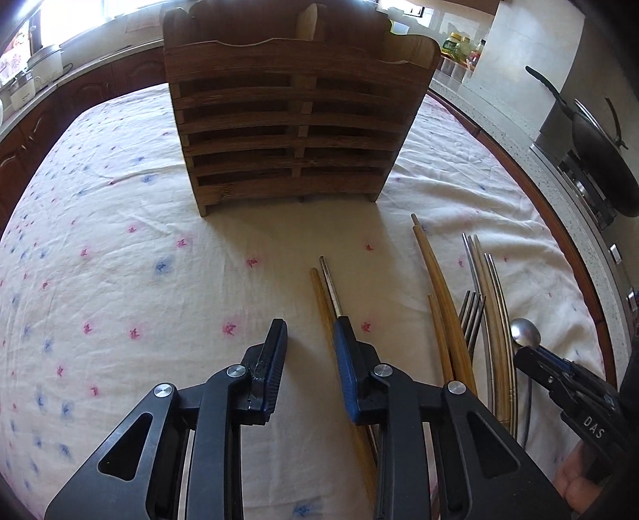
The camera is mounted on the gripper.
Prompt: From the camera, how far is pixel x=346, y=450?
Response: Its depth is about 97 mm.

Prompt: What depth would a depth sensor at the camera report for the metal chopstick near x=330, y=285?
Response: Roughly 147 mm.

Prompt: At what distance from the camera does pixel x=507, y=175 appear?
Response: 303 mm.

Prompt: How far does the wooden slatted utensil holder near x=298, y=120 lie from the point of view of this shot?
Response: The wooden slatted utensil holder near x=298, y=120 sits about 121 mm away.

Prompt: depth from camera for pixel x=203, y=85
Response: Maybe 89 mm.

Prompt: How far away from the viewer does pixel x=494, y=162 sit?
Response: Maybe 317 mm.

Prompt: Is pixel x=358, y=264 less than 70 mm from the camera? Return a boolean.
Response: false

